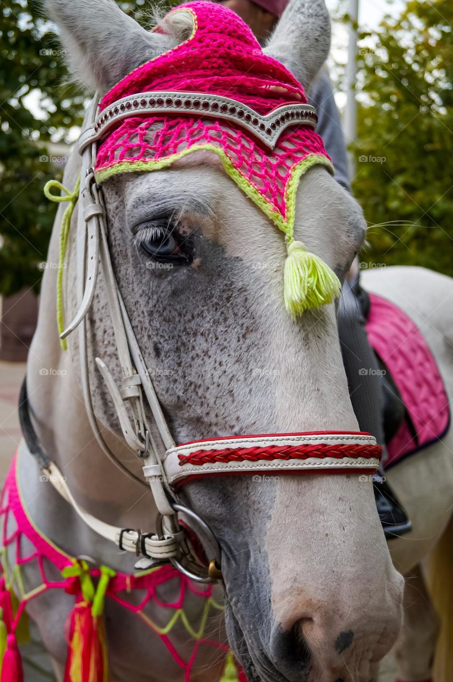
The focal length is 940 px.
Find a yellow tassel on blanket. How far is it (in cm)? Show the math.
Position in the image: (307, 279)
Edges: (291, 236), (315, 307)
Span in pixels = √((315 - 291)² + (307 - 236)²) = 75 px
Physical span ≈ 8.4 cm
Distance = focal length · physical span / span in pixels = 940 · 8.4 / 75 = 105.3 cm
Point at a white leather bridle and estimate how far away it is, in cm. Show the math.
Position in the image: (138, 379)
Edges: (135, 96), (209, 580)
Span in pixels = √((209 - 135)² + (580 - 96)²) = 490 px
Physical span ≈ 60.6 cm
Distance = focal length · physical span / span in pixels = 940 · 60.6 / 490 = 116.3 cm
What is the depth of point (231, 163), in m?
1.107
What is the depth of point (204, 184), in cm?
110.3
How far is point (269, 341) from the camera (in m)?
1.065
